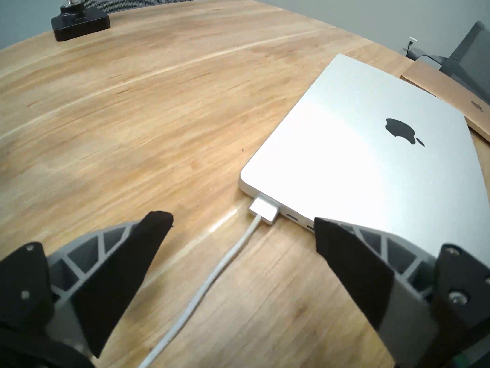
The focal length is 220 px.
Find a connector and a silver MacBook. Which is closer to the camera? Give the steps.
Connector: pixel (262, 208), depth ≈ 14.6 cm
Silver MacBook: pixel (368, 151), depth ≈ 19.1 cm
Compare the depths: 14.6 < 19.1
Closer to the camera: connector
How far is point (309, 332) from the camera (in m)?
0.11
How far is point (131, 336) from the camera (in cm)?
9.7
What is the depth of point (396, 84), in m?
0.30
